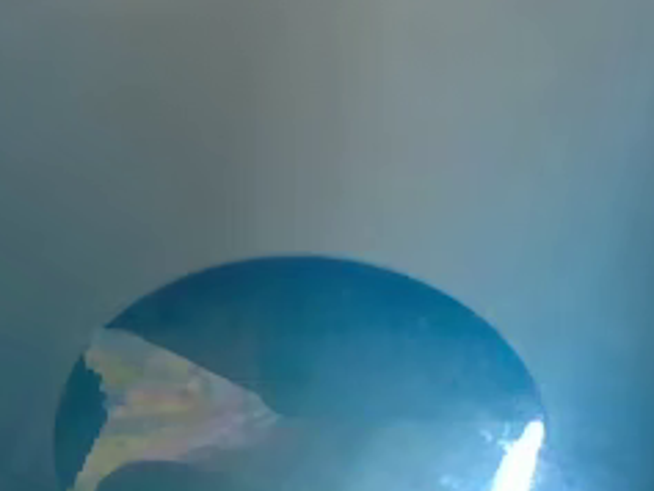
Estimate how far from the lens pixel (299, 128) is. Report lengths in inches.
around 2.6in
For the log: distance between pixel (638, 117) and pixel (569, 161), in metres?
around 0.006m
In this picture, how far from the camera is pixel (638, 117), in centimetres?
around 6.5cm
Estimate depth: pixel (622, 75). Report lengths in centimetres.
around 6.4cm
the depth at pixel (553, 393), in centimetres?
around 7.6cm
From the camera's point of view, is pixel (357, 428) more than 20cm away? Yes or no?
no
